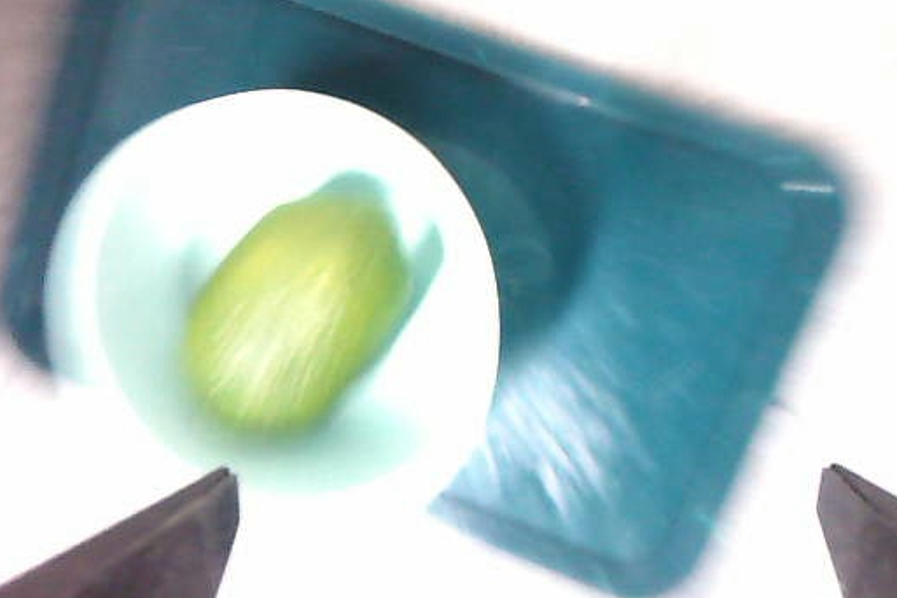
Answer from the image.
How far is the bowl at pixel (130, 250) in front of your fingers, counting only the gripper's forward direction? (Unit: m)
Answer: I'd say 0.111 m.
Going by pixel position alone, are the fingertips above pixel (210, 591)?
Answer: Yes.
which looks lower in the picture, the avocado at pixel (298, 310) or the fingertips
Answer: The fingertips are lower in the picture.
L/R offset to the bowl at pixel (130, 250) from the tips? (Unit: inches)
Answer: 4.5 in to the left, approximately.
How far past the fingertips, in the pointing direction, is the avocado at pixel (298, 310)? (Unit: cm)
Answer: About 9.3 cm.
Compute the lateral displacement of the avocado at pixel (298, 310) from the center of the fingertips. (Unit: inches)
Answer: Roughly 2.5 in to the left for the avocado at pixel (298, 310).
